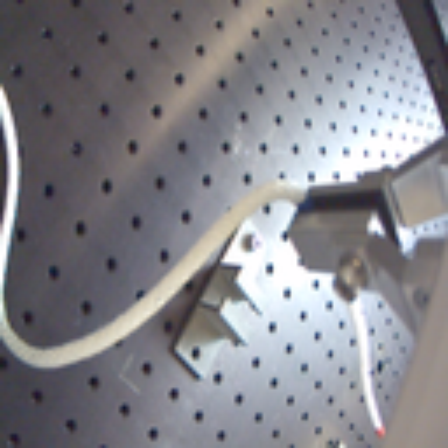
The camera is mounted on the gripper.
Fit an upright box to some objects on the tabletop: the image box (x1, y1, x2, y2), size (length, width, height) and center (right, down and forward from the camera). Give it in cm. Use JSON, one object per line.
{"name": "metal bracket", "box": [175, 220, 266, 378], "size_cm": [8.1, 4.0, 2.6], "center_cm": [0.8, 3.9, 22.6]}

